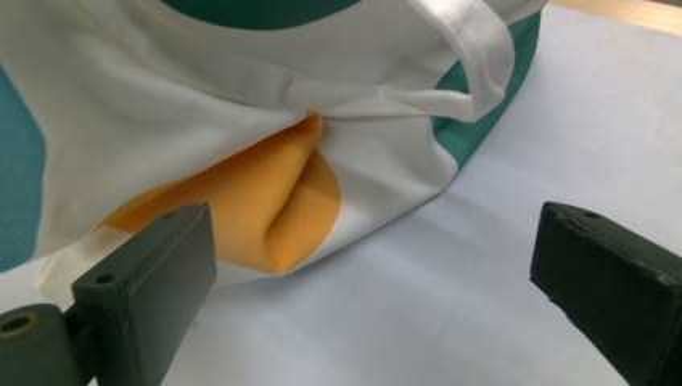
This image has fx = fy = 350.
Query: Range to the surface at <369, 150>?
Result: 0.195 meters
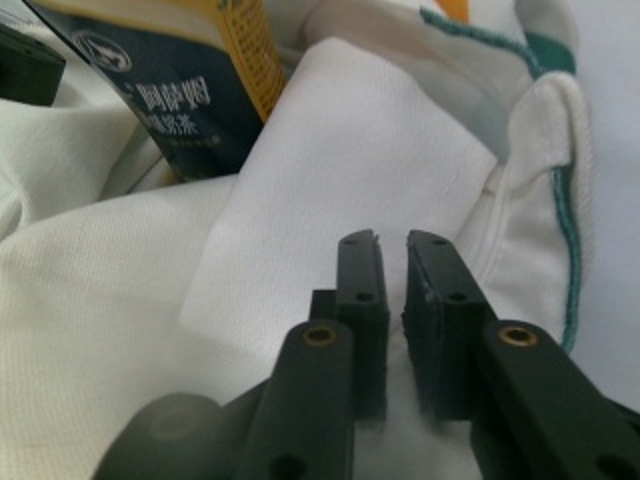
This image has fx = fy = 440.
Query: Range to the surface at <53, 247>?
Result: 0.097 meters
